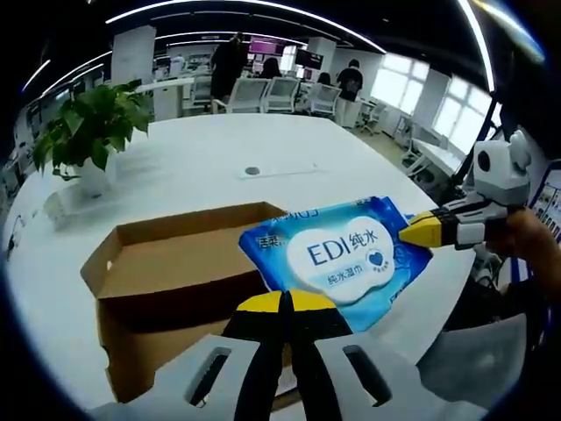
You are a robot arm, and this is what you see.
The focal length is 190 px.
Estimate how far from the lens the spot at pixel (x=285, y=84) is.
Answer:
2.177 m.
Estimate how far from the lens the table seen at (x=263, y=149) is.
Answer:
0.612 m.
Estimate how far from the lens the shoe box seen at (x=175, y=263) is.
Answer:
0.215 m.
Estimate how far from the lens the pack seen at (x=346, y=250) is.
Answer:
0.142 m.
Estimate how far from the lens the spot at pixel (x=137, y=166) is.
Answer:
0.432 m.
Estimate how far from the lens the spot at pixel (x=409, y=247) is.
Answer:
0.157 m.
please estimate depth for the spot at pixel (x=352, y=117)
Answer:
3.519 m.
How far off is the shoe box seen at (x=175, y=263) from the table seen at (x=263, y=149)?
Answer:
0.490 m.
